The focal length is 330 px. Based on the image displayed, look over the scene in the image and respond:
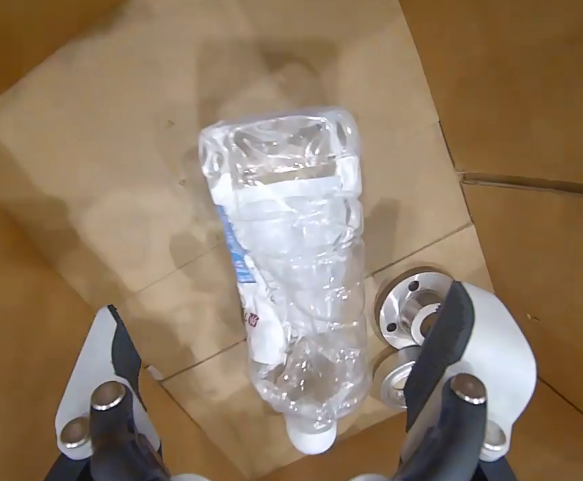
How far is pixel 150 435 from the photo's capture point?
0.076m

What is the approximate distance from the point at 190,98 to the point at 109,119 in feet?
0.137

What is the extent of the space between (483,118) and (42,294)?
232 millimetres

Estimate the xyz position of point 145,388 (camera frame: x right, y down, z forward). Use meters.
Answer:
(-0.092, 0.094, 0.196)

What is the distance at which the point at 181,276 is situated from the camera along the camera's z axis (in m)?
0.193

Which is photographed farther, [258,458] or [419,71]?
[258,458]

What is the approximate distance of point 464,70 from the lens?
0.489 feet

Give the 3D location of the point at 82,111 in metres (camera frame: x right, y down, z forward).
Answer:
(-0.103, -0.062, 0.165)

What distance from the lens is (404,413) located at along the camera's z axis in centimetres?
23.3

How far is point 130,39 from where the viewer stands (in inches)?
6.24

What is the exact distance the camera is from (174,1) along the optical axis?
156mm

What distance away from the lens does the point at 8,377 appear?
0.123 meters

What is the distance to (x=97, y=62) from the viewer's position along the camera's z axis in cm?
15.9

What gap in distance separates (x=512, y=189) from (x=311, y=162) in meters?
0.101

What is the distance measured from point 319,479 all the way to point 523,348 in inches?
8.07

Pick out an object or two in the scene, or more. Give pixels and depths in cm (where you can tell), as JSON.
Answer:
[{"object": "box floor", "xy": [75, 138], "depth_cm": 16.7}, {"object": "crushed clear plastic bottle", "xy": [290, 232]}]

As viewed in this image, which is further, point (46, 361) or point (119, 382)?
point (46, 361)

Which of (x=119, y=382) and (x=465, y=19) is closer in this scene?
(x=119, y=382)
